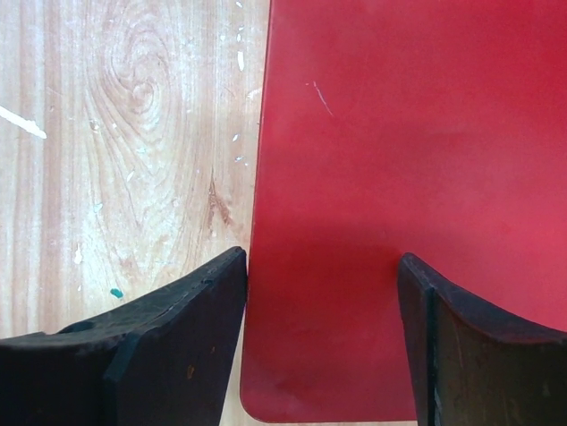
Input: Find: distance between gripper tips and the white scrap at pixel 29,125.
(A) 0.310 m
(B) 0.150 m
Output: B
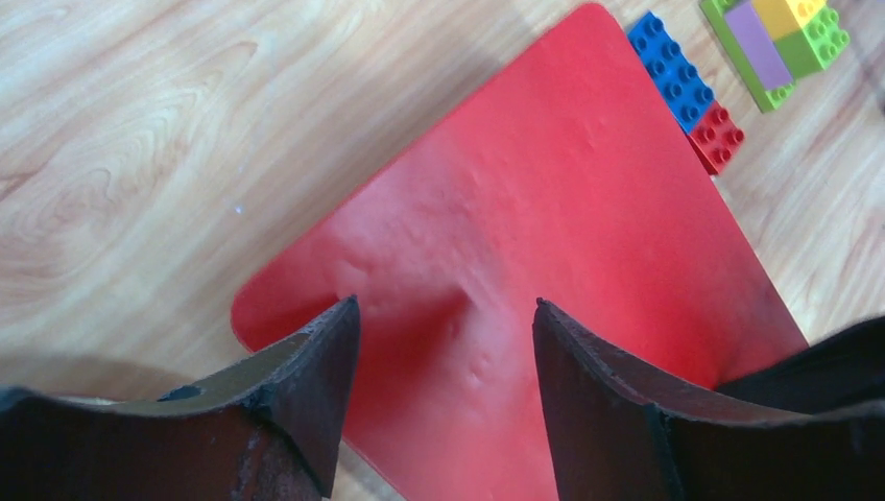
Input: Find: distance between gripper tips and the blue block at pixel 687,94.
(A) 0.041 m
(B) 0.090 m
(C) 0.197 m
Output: C
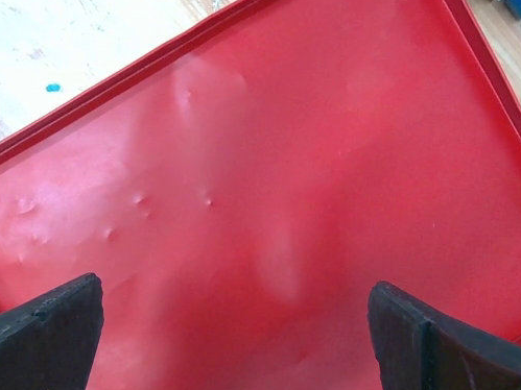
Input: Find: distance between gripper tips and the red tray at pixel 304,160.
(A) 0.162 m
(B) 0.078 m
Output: B
